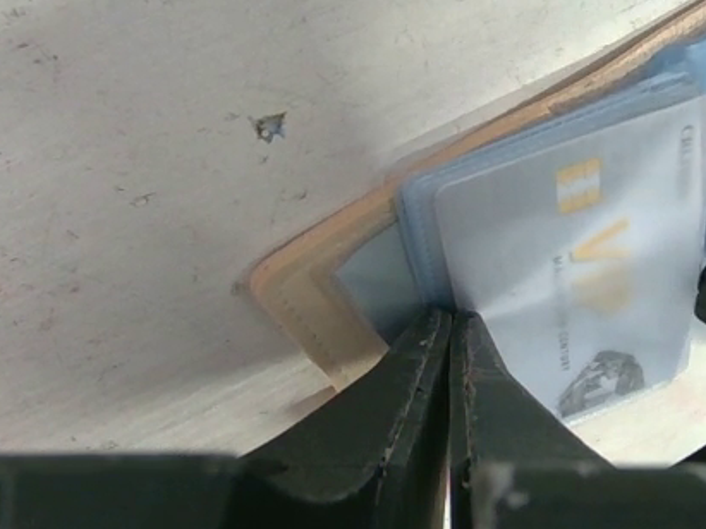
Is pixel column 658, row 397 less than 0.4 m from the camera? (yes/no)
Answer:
yes
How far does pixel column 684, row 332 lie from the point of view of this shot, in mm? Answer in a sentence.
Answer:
Along the camera's viewing axis, pixel column 684, row 332 is 173 mm out.
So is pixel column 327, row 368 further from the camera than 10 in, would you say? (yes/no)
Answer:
no
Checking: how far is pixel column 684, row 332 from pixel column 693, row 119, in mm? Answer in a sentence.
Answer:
The 3D distance between pixel column 684, row 332 and pixel column 693, row 119 comes to 66 mm.
